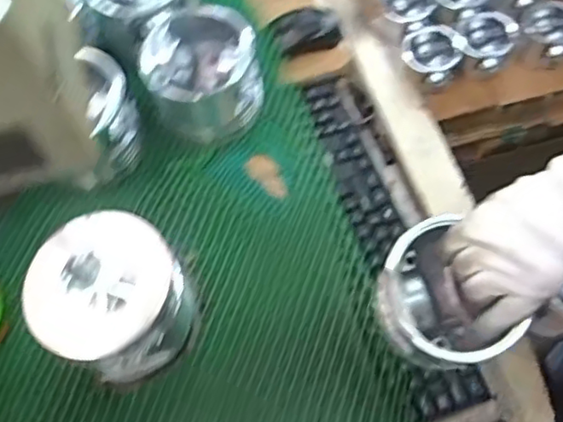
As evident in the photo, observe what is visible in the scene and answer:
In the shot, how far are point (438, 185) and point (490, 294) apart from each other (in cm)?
29.5

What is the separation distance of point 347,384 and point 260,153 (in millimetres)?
263

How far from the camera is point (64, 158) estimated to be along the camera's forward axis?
10.57 inches

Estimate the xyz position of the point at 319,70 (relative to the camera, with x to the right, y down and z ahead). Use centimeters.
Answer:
(4.9, -18.1, 81.7)

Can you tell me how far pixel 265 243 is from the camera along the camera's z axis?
0.647m

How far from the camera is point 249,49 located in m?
0.649

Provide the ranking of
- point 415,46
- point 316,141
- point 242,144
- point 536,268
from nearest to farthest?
point 536,268 < point 242,144 < point 316,141 < point 415,46

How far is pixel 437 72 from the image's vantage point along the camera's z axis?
4.219ft

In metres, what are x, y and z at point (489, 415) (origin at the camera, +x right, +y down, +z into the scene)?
(0.216, 0.213, 0.661)

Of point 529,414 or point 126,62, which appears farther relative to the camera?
point 126,62

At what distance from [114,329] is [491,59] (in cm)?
104.5

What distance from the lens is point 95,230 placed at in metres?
0.529

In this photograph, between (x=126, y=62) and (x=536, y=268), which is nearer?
(x=536, y=268)

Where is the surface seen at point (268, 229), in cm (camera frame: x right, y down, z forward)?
(-1.4, 1.9, 65.4)

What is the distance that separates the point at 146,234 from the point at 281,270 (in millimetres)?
161

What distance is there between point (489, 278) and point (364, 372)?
200mm

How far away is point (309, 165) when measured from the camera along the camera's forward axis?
746mm

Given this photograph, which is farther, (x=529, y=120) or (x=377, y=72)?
(x=529, y=120)

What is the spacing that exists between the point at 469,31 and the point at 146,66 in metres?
0.880

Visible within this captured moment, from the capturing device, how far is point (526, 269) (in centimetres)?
44.8

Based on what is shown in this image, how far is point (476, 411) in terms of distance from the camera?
0.656 m

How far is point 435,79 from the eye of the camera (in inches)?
50.88

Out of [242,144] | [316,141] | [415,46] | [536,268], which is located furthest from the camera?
[415,46]
